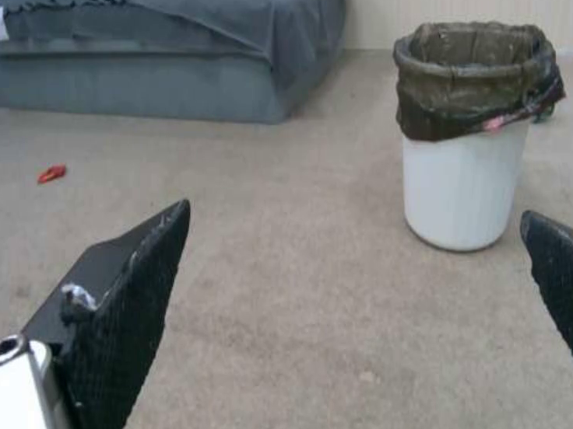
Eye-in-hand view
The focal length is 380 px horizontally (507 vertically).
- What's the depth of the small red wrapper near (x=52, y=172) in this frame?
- 111.6 centimeters
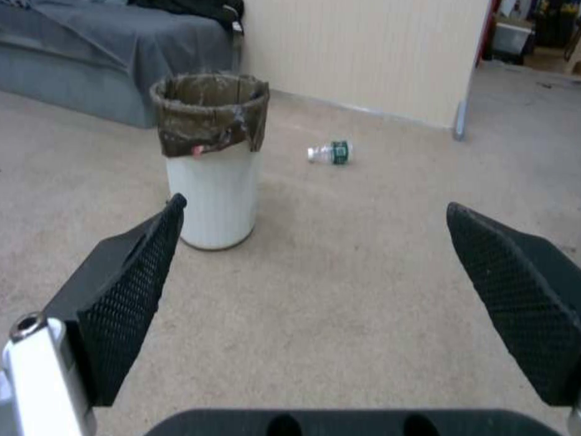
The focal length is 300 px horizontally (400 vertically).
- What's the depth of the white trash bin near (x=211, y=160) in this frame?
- 60.4 centimeters
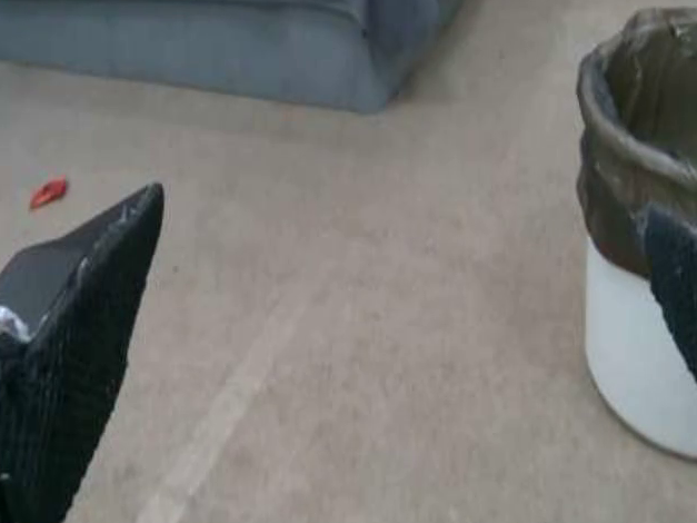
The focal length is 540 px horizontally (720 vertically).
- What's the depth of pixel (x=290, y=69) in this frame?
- 112.2 centimeters
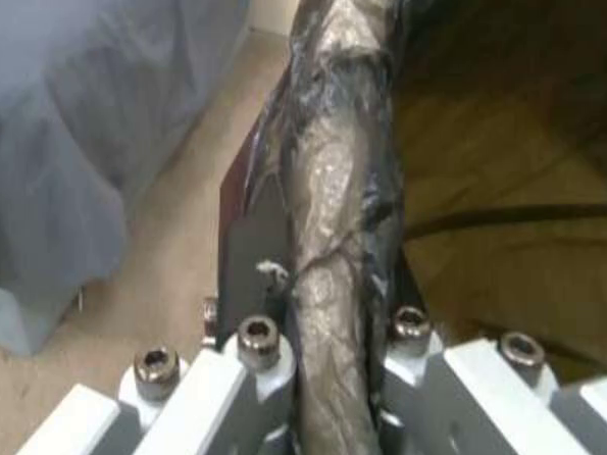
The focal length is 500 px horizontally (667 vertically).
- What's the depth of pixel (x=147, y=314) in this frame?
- 60.9 centimeters
